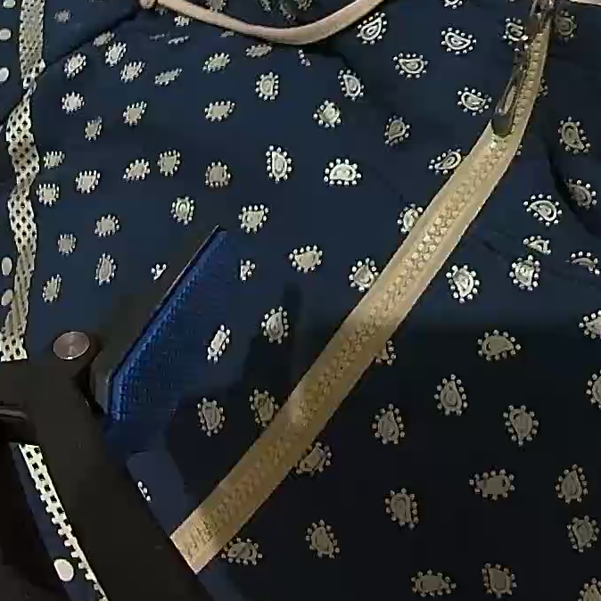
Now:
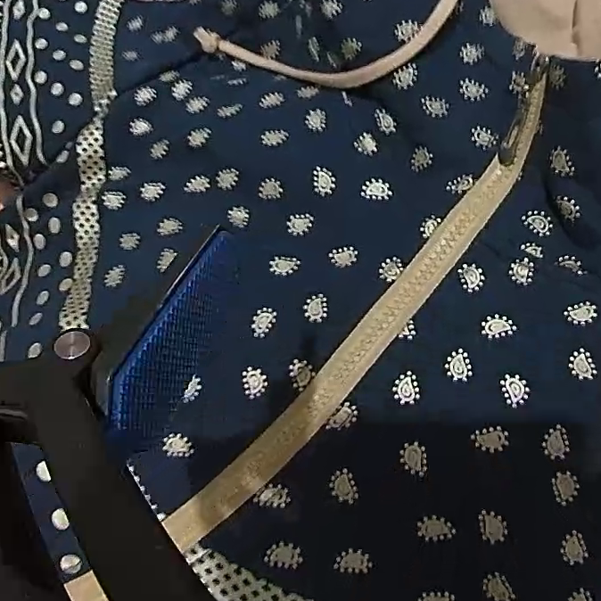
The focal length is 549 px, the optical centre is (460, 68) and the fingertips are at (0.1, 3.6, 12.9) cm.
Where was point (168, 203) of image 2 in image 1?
[105, 196]
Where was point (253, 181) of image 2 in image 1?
[198, 165]
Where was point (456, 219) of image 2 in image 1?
[441, 208]
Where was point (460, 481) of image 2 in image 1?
[458, 530]
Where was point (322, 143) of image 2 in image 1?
[275, 114]
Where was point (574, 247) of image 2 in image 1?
[590, 239]
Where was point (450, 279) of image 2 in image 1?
[437, 286]
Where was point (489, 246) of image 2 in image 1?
[483, 242]
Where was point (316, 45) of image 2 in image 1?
out of view
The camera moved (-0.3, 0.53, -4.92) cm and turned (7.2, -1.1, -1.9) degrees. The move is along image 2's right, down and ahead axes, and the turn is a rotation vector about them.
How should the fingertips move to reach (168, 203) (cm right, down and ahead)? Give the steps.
Match in image 1: (105, 196)
Lens distortion: too large to triangulate
Depth by eye ≈ 22.3 cm
Right of the camera ≈ -13.5 cm
Down from the camera ≈ 6.3 cm
From the fingertips = (right, down, depth) − fingertips = (-13.5, 6.3, 22.3) − (0.1, 3.6, 12.9) = (-13.6, 2.7, 9.4) cm
Between the fingers? no
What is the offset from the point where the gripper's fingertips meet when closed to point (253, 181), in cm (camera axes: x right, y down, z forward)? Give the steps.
Match in image 1: (198, 165)
Lens distortion: too large to triangulate
Depth by eye ≈ 23.2 cm
Right of the camera ≈ -9.3 cm
Down from the camera ≈ 5.1 cm
From the fingertips = (right, down, depth) − fingertips = (-9.3, 5.1, 23.2) − (0.1, 3.6, 12.9) = (-9.4, 1.5, 10.3) cm
Between the fingers? no
